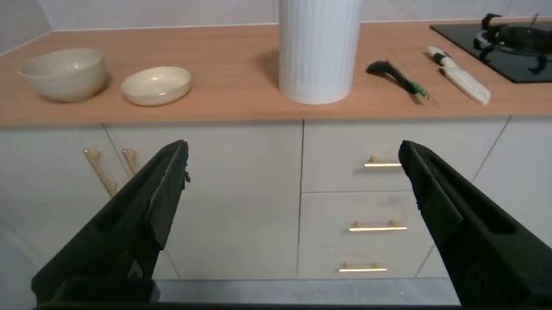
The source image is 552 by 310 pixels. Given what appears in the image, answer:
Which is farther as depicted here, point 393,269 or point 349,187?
point 393,269

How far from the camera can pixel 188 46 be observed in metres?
0.789

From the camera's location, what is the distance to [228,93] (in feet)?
1.787

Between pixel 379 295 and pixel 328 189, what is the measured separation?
1.827 feet

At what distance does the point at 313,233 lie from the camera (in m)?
0.741

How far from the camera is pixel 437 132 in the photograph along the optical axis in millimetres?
540

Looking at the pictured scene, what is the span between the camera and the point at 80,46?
812 millimetres

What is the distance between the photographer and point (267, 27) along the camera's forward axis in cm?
91.8

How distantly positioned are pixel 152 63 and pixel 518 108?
77.9 cm

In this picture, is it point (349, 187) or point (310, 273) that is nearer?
point (349, 187)

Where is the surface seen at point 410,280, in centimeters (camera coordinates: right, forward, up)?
(46.4, 97.1, -43.7)

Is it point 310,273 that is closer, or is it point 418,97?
point 418,97

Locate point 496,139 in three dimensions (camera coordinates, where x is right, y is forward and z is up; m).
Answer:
(0.436, 0.554, 0.030)

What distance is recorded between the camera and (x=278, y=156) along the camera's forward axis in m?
0.572

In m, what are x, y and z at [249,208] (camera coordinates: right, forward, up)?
(-0.063, 0.680, -0.131)

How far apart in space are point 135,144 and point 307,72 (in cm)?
36.1

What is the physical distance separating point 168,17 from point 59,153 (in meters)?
0.585

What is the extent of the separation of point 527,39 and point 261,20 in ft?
2.375

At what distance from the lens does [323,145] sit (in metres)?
0.555

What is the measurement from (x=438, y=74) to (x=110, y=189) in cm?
75.7

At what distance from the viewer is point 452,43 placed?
2.465ft
